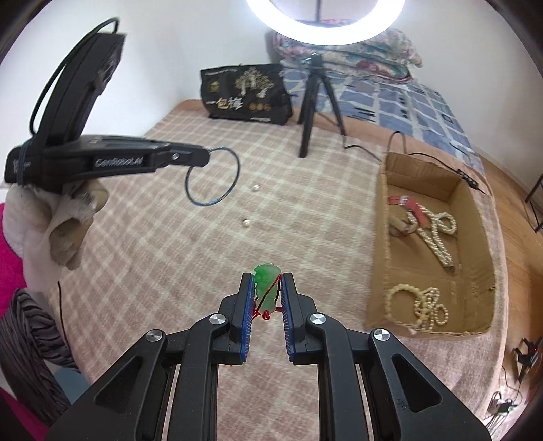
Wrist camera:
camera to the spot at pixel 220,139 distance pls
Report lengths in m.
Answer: 0.426 meters
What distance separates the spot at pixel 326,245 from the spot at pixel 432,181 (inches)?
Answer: 8.9 inches
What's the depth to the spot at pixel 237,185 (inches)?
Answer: 13.2 inches
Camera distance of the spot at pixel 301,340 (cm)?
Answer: 7.0 centimeters
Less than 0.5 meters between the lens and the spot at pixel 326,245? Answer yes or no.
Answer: yes
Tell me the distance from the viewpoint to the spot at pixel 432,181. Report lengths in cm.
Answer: 26.5 centimeters
